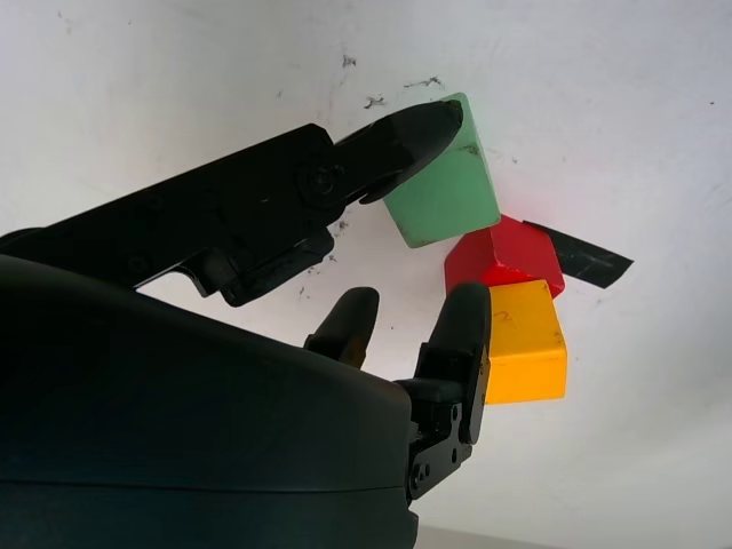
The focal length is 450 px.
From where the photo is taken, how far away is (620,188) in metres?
0.25

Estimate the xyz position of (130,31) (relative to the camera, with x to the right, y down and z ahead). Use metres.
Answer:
(-0.112, -0.113, 0.205)

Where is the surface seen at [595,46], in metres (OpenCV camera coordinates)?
(0.099, -0.104, 0.201)

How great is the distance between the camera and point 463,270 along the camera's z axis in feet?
0.86

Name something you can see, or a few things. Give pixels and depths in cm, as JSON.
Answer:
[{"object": "red block", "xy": [503, 254], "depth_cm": 23.8}, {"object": "green block", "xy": [446, 187], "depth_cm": 20.0}]

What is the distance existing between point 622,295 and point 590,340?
0.178ft

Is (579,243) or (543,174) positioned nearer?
(543,174)

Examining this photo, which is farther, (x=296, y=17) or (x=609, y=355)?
(x=609, y=355)

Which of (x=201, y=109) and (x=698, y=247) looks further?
(x=698, y=247)

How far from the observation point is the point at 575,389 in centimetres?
41.0

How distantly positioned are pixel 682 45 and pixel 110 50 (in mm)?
263

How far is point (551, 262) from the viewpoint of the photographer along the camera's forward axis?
25.5 cm

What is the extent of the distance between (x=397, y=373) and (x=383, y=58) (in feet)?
0.88

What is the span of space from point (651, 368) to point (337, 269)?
0.28 m

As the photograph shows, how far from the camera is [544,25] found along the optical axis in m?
0.20

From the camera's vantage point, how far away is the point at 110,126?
239 millimetres

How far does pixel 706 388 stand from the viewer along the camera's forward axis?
1.307 feet

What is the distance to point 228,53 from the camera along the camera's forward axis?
0.21 m
